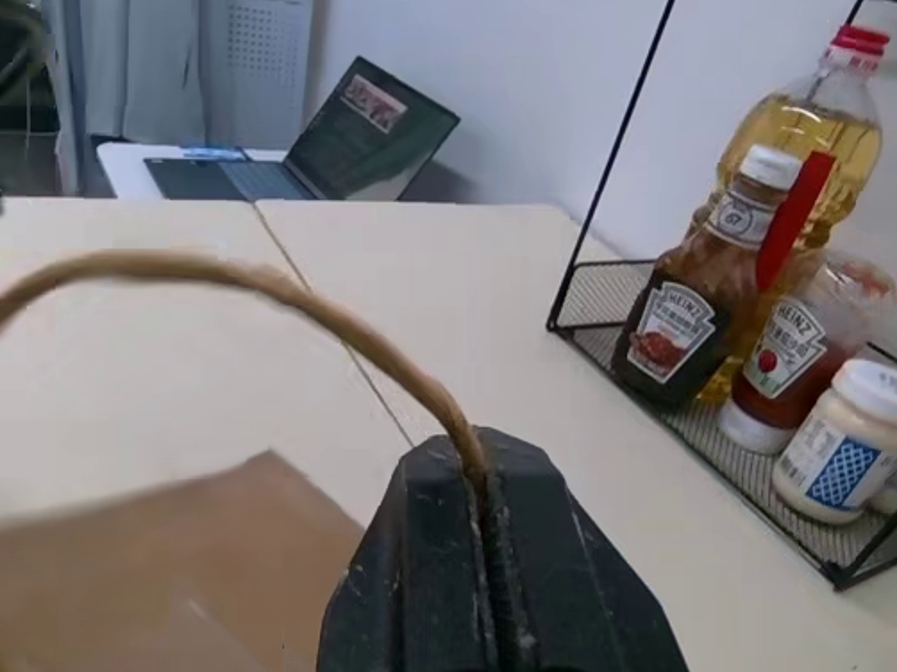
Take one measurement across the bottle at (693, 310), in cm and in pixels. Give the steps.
Actual size ≈ 18.6 cm
Edge pixels: (646, 397), (779, 152)
Apparent size = √((779 − 646)² + (397 − 152)²) = 279 px
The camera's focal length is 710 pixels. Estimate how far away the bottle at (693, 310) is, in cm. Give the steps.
Depth = focal length × actual size ÷ apparent size = 710 × 18.6 ÷ 279 = 47.3 cm
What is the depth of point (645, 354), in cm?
51.9
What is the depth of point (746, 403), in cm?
50.0
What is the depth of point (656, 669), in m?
0.060
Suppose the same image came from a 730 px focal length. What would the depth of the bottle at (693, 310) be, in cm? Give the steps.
Depth = focal length × actual size ÷ apparent size = 730 × 18.6 ÷ 279 = 48.7 cm
